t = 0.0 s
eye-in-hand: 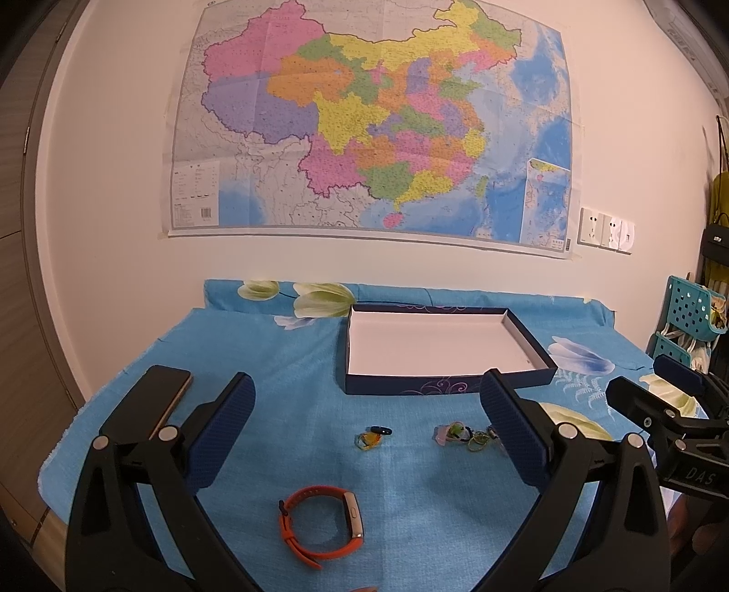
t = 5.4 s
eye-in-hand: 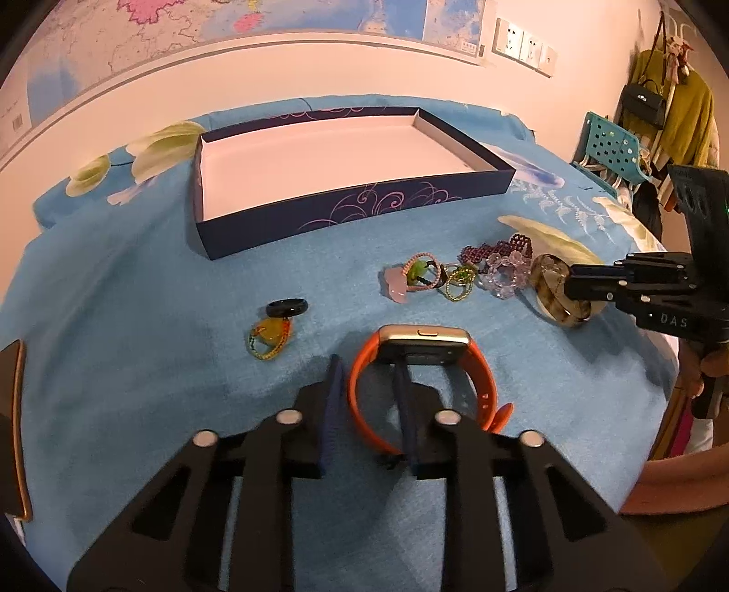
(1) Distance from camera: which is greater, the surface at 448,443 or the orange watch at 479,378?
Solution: orange watch at 479,378
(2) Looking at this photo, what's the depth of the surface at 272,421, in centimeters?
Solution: 7.6
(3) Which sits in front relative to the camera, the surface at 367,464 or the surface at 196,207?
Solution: surface at 367,464
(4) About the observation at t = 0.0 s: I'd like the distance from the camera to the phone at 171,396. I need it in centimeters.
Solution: 25.7
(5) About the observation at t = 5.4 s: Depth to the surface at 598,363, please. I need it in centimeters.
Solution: 13.9
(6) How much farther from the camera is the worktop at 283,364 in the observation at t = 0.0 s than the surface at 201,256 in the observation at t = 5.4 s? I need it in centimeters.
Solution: 19.7
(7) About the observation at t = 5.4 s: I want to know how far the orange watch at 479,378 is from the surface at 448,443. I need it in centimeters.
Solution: 6.2
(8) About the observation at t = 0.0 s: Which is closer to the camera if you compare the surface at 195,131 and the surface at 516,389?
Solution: surface at 516,389
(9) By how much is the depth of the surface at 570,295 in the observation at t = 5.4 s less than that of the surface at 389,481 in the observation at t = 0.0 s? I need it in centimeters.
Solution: 5.2
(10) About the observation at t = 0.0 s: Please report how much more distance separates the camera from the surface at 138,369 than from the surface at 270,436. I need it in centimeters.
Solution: 4.2
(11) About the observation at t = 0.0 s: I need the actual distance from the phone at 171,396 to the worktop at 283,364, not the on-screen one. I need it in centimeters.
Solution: 16.1
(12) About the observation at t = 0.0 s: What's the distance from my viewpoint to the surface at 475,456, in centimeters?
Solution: 23.3
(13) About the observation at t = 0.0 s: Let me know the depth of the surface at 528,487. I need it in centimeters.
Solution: 18.6
